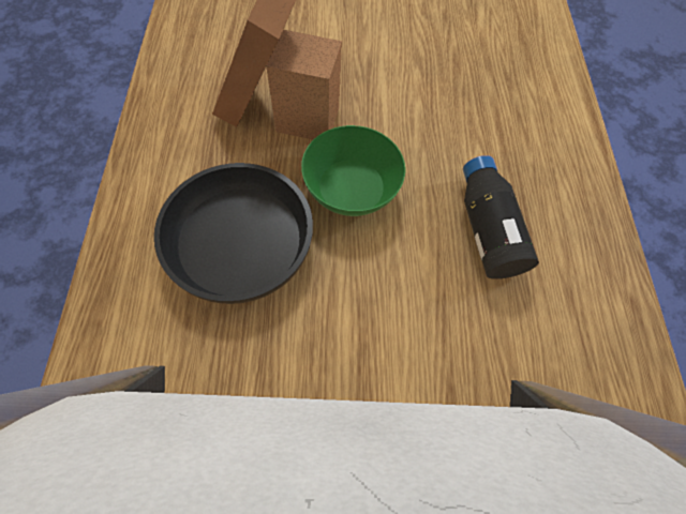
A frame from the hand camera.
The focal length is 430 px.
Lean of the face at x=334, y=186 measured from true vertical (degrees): 90°
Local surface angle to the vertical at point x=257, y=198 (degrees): 90°
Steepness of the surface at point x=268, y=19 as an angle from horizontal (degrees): 26°
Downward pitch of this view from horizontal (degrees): 65°
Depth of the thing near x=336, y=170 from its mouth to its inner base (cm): 3.2cm
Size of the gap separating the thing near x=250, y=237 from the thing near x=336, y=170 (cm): 0.6cm
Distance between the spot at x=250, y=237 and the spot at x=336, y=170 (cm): 10.8cm
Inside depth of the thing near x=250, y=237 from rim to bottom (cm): 2.4cm
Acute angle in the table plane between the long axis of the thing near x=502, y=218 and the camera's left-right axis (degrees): 82°
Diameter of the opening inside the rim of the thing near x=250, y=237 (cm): 12.5cm
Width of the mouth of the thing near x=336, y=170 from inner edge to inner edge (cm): 9.3cm
